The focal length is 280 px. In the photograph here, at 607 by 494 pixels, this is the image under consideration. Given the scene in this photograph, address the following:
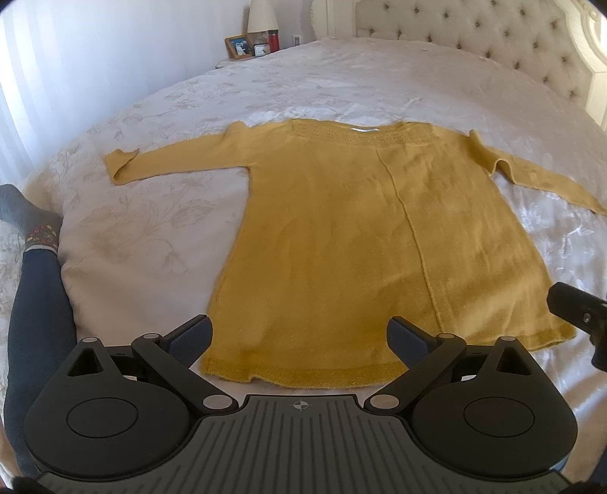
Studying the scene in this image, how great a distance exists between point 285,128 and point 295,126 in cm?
1.9

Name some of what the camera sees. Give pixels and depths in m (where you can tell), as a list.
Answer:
- yellow sweater (364, 236): 0.286 m
- headboard (470, 34)
- bed (159, 212): 0.324 m
- red cup (273, 39): 1.159 m
- lamp (262, 16): 1.149 m
- patterned sock (34, 227)

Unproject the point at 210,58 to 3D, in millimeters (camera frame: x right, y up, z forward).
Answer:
(-516, 1120, 1257)

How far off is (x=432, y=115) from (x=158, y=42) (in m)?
1.319

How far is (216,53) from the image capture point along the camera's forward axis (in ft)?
4.161

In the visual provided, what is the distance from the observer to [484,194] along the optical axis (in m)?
0.329

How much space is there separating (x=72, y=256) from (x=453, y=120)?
2.469 ft

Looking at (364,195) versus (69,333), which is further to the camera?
(364,195)

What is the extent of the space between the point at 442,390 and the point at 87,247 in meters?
0.391

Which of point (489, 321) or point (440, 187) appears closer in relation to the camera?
point (489, 321)

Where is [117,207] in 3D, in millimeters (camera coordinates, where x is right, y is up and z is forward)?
(-262, 67, 337)

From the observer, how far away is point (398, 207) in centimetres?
31.4

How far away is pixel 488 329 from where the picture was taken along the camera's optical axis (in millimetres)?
206

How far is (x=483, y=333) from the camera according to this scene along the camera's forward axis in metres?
0.204

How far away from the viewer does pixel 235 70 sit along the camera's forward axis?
0.746 metres

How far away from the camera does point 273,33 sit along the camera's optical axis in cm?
114.5

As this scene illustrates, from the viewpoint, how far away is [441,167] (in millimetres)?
374

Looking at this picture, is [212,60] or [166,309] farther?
[212,60]
